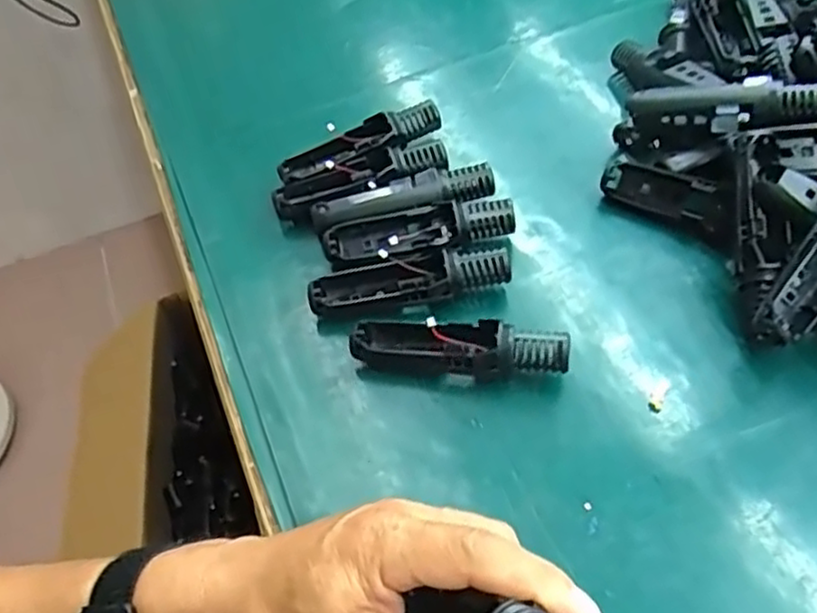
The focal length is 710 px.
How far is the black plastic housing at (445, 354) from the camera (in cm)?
40.4
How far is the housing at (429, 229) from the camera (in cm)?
46.1
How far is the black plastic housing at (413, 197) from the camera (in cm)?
47.6
